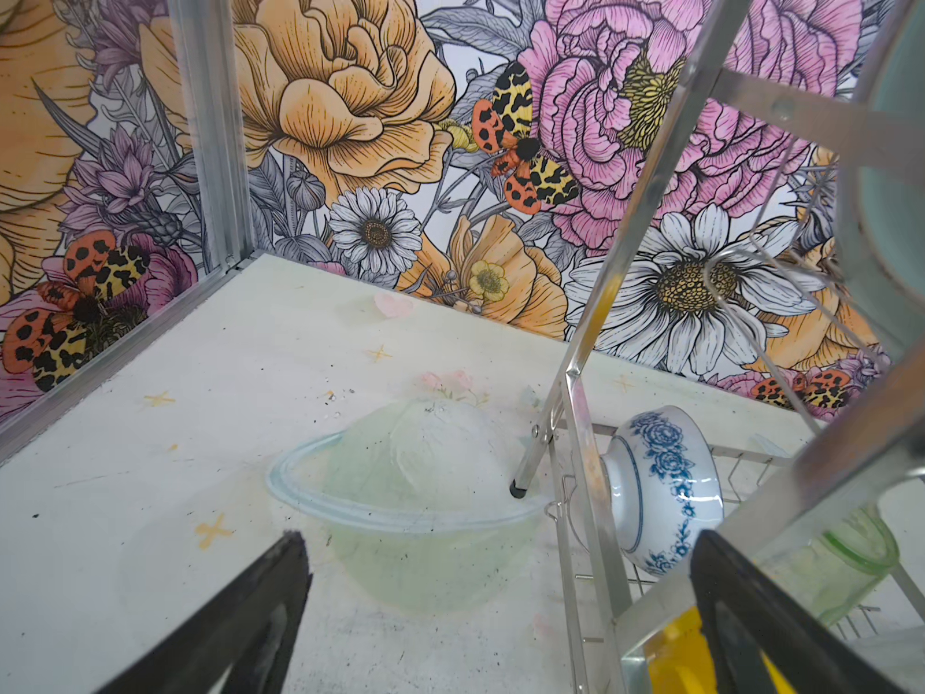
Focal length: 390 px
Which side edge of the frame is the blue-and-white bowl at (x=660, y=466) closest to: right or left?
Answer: right
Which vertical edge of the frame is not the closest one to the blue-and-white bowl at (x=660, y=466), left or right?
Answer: left
